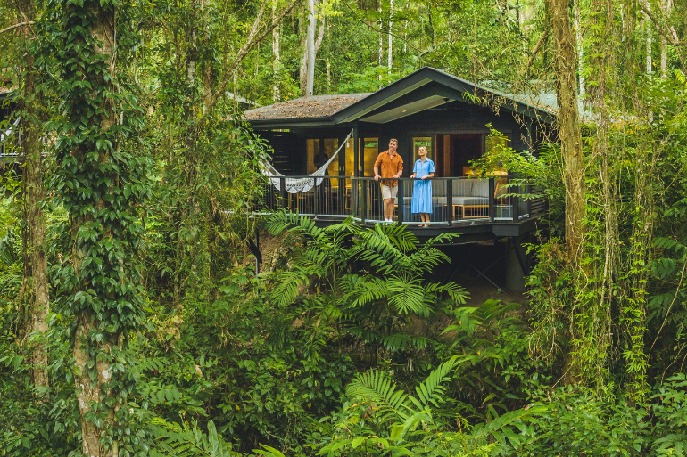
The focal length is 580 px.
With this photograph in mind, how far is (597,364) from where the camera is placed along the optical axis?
6.32 m

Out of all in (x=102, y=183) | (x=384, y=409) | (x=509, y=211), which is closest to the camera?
(x=102, y=183)

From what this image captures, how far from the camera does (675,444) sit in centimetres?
482

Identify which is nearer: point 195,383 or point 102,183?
point 102,183

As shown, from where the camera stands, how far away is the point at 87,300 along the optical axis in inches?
202

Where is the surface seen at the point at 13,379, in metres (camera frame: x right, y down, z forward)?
(-3.80, 1.74, 7.20)

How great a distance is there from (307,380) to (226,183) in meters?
2.99

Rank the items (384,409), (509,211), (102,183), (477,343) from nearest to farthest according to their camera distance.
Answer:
(102,183) → (384,409) → (477,343) → (509,211)

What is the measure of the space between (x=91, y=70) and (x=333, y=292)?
4.81 metres

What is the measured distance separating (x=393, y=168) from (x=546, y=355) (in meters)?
5.22

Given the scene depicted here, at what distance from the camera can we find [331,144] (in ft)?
57.1

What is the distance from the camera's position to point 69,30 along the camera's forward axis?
5.07 metres

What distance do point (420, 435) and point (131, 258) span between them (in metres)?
3.41

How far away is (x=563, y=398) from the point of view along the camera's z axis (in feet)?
19.7

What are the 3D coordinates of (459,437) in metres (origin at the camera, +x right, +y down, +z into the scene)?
(1.15, 2.05, 5.72)

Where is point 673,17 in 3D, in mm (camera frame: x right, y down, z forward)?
(4123, -2642, 6788)

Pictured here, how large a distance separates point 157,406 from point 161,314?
118 cm

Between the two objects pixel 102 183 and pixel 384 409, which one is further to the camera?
pixel 384 409

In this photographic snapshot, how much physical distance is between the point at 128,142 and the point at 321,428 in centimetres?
370

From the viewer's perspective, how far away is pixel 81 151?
518 cm

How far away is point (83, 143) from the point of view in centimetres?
517

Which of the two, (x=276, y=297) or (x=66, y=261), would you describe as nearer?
(x=66, y=261)

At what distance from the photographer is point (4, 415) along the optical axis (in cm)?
662
